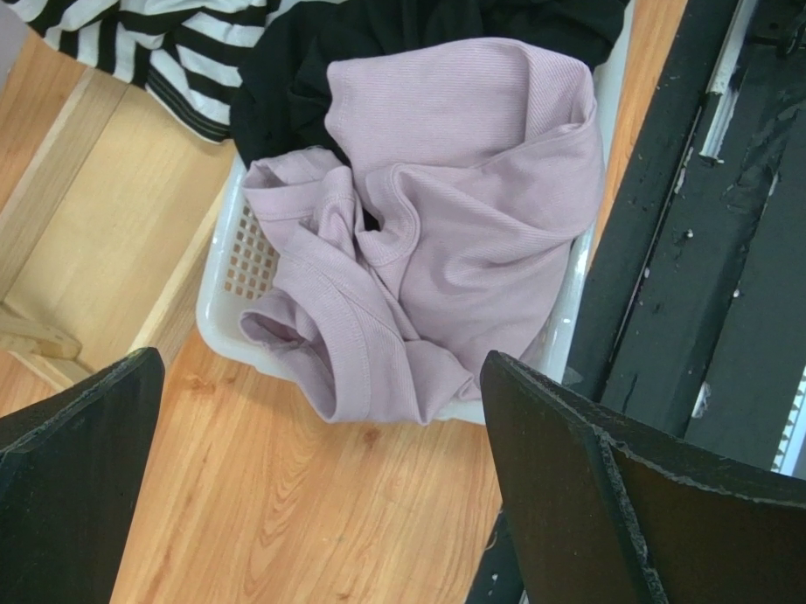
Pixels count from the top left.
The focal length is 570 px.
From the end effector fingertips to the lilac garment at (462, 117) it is 24.8 centimetres.
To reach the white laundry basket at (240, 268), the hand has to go left.
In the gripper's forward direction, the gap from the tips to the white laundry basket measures 22.8 centimetres.
